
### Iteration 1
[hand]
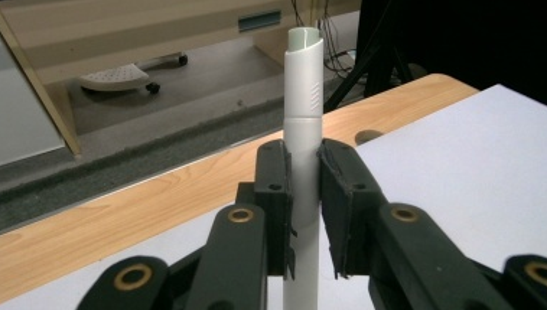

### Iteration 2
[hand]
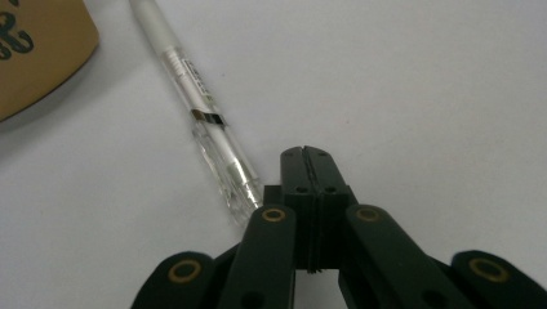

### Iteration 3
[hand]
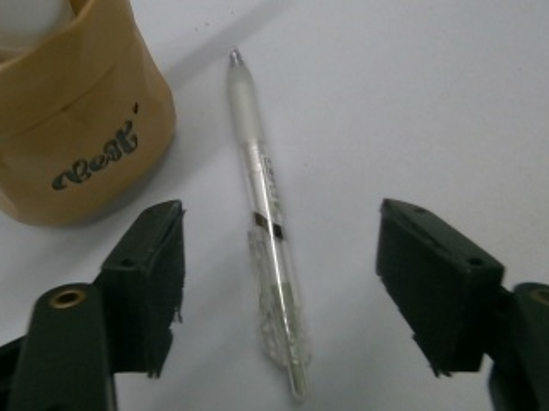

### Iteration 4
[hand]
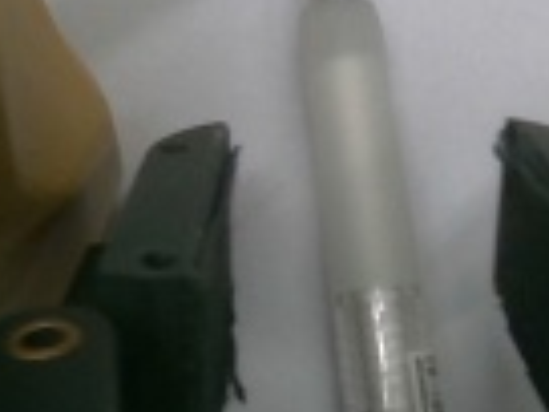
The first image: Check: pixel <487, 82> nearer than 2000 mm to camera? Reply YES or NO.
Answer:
YES.

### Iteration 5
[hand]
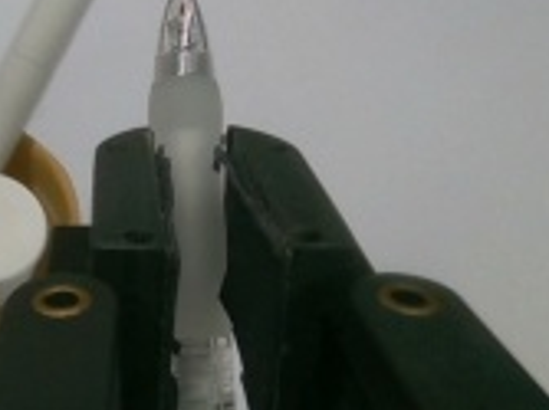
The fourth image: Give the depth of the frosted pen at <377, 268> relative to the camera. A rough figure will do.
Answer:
Around 110 mm.
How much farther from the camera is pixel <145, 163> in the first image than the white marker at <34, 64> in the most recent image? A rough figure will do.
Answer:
1130 mm.
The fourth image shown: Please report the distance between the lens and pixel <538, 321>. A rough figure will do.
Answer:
Around 88 mm.
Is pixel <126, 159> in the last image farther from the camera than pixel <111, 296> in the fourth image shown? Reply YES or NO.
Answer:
YES.
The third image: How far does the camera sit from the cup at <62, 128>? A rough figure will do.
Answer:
Around 103 mm.
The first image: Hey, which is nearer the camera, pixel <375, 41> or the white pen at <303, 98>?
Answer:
The white pen at <303, 98>.
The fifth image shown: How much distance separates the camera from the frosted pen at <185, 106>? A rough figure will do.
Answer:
Around 99 mm.
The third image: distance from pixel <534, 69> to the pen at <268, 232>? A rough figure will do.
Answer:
Around 146 mm.
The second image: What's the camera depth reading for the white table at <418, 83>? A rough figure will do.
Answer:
Around 133 mm.
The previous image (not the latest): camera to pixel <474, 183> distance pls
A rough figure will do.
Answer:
Around 120 mm.
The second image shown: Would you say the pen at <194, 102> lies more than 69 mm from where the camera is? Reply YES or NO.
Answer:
YES.
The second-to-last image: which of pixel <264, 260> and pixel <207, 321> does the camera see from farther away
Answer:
Pixel <264, 260>.
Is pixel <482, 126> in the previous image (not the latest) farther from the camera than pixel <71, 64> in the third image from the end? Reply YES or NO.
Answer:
YES.
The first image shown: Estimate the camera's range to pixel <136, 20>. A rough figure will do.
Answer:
Around 1143 mm.
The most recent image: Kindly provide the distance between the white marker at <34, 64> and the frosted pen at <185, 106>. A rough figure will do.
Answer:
Around 77 mm.
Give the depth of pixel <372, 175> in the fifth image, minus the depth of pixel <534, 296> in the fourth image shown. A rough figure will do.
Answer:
209 mm.
